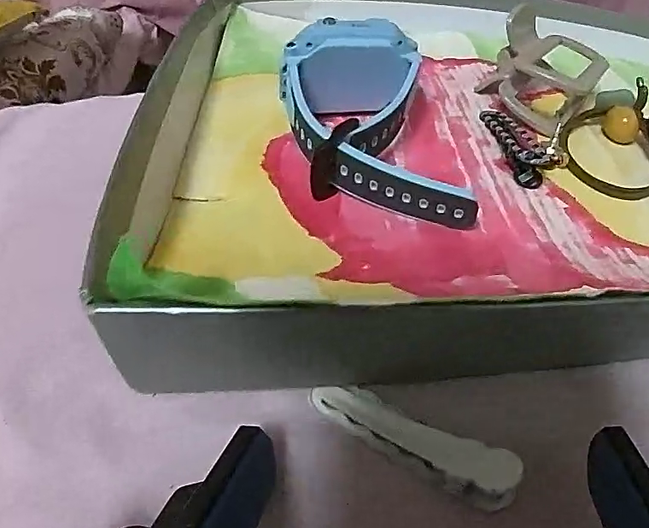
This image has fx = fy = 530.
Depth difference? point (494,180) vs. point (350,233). 1 inch, approximately.
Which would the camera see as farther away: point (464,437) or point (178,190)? Point (178,190) is further.
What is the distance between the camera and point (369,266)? Looks like 6 inches.
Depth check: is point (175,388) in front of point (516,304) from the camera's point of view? No
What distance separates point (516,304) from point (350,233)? 3 inches or so.
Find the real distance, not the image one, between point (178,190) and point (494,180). About 5 inches apart.
